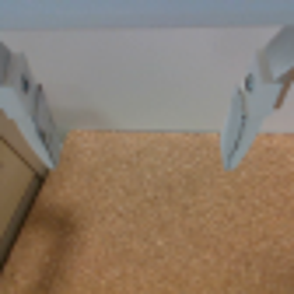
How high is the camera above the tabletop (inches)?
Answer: 15.4
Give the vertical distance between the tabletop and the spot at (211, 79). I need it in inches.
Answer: 3.5
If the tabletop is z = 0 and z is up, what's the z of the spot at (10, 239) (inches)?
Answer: 0.0
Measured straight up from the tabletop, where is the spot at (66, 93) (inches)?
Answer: 3.2
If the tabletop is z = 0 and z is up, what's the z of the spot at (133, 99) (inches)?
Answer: 2.6
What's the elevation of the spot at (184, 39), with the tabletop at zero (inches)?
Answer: 5.9
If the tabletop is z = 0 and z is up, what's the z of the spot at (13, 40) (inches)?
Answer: 6.8
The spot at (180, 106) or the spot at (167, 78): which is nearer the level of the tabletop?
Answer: spot at (180, 106)
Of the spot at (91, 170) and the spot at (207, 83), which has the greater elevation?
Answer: spot at (207, 83)
